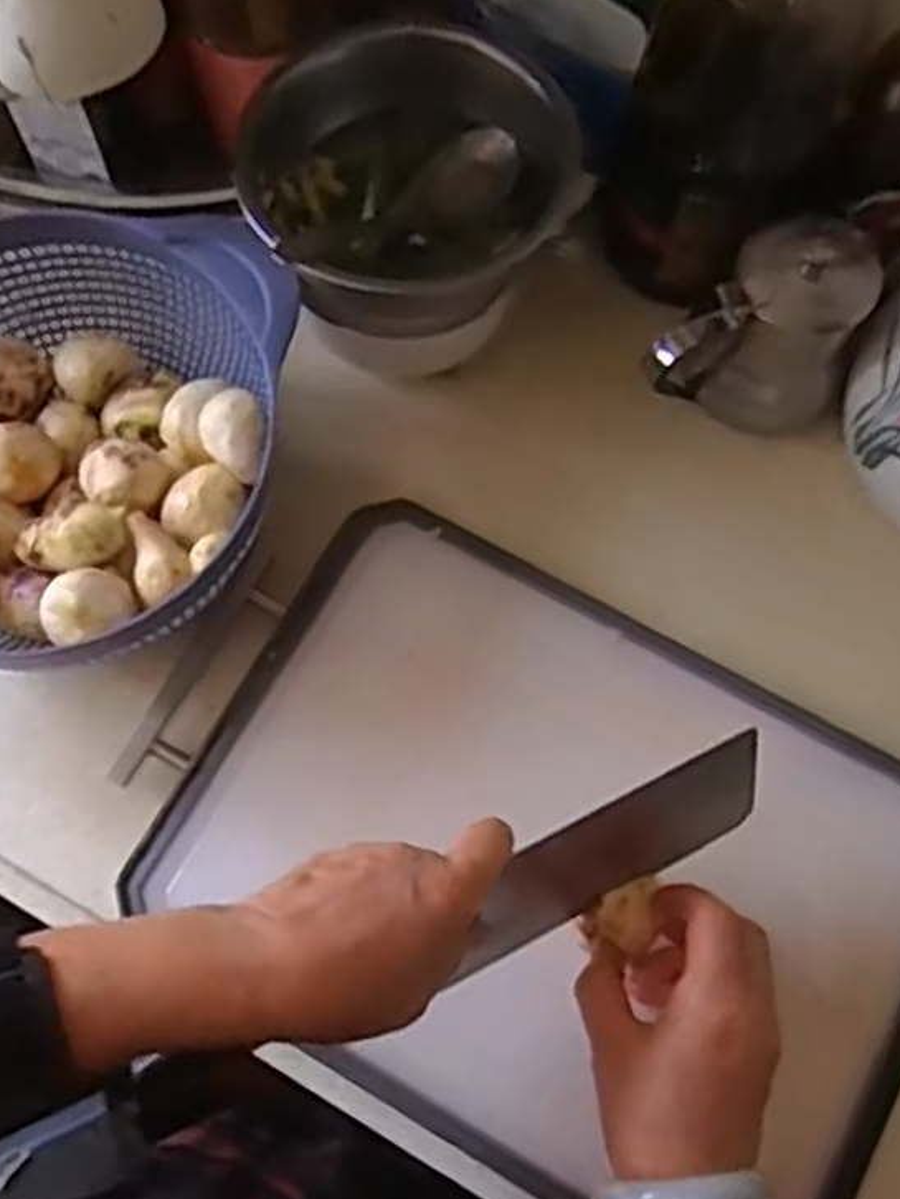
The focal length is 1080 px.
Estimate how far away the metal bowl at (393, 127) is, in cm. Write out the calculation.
Edges: (233, 177), (586, 177)
Physical size ≈ 18.1 cm
Apparent size = 586 − 233 = 353 px
Distance = focal length × physical size ÷ apparent size = 1080 × 18.1 ÷ 353 = 55.4 cm
